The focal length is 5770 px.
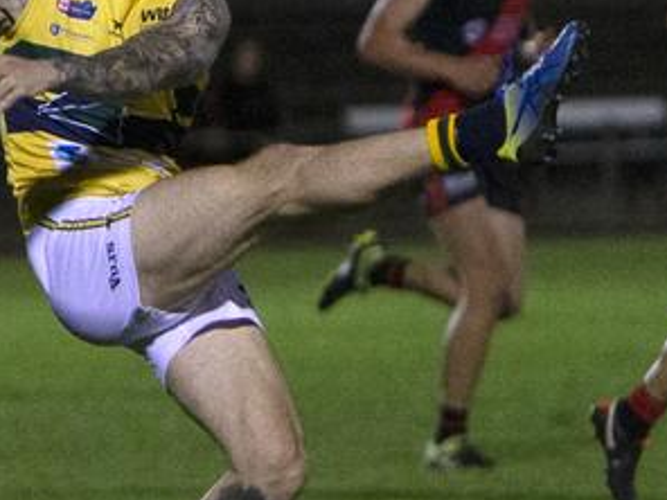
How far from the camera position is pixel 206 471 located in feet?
74.8

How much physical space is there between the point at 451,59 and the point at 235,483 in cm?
862

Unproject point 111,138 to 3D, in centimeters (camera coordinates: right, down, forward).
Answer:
(-55, -28, 1437)

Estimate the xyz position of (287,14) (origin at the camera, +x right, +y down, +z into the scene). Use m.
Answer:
(-0.46, -2.34, 57.22)

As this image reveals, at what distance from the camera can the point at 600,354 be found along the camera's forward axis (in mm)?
30755

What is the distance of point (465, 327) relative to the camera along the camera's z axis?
22705mm

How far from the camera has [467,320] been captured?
2270cm

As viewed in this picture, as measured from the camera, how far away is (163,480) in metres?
22.3

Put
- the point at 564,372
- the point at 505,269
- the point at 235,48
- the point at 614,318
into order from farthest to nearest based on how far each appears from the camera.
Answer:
1. the point at 235,48
2. the point at 614,318
3. the point at 564,372
4. the point at 505,269

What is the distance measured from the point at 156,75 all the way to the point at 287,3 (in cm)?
4396

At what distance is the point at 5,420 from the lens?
2645 cm

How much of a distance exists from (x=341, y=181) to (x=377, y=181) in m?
0.09

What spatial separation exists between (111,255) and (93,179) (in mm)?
509

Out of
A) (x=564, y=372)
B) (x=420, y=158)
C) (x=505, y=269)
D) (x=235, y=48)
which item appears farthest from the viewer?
(x=235, y=48)

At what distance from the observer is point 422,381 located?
28923mm

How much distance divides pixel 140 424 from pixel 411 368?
4.50 m

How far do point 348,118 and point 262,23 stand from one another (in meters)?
5.94

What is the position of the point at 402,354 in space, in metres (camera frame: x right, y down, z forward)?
(0.38, 0.57, 31.63)

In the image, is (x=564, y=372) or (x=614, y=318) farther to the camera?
(x=614, y=318)

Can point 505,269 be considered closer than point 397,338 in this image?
Yes

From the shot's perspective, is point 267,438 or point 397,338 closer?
point 267,438

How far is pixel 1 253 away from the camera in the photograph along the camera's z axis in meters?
47.7

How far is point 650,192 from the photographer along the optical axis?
173 ft
